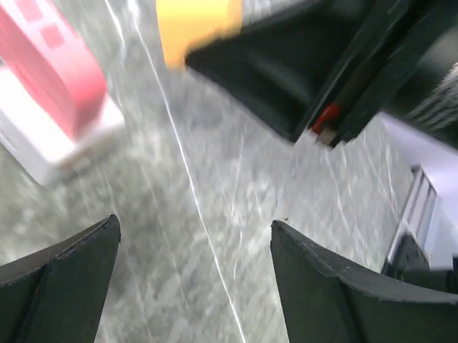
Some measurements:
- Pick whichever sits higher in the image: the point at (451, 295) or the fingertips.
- the fingertips
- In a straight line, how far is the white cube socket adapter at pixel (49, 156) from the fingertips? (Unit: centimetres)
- 8.8 cm
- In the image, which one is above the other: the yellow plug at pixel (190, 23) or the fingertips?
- the yellow plug at pixel (190, 23)
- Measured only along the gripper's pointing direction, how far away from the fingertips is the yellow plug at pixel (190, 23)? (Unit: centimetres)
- 9.5 cm
